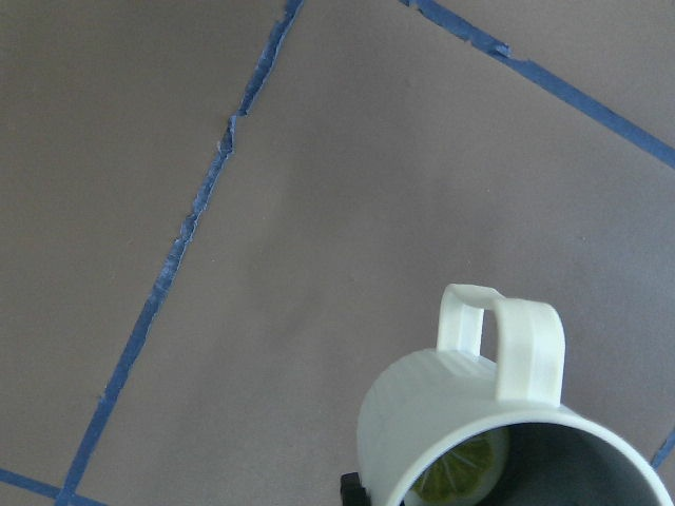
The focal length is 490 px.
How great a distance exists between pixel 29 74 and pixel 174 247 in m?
0.124

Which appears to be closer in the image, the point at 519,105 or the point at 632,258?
the point at 519,105

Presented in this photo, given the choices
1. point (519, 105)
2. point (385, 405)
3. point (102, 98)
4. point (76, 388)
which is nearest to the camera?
point (385, 405)

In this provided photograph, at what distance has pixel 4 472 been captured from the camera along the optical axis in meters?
0.327

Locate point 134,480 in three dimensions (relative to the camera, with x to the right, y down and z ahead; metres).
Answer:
(-0.143, 0.157, 0.343)

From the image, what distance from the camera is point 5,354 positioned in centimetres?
31.4

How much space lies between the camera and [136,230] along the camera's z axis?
301 mm

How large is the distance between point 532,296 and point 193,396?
240mm

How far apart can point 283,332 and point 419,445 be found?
19.6 centimetres

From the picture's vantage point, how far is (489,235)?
32.1 centimetres

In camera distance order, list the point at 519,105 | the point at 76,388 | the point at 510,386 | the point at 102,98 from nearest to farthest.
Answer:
the point at 510,386 → the point at 102,98 → the point at 519,105 → the point at 76,388

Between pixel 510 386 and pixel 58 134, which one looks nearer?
pixel 510 386

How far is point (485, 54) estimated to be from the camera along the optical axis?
0.292 m

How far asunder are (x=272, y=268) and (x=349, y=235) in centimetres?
5.4

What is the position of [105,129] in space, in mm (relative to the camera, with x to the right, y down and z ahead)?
(-135, -74, 285)

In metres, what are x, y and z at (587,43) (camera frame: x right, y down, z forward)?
(0.151, -0.128, 0.295)

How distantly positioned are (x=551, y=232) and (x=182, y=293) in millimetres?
243

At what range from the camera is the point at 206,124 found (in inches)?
11.36

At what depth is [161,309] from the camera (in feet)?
1.033

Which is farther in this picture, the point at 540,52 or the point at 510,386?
the point at 540,52

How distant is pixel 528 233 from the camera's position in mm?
323

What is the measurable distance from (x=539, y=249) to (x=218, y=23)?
0.796ft

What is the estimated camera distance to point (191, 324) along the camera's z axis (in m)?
0.319
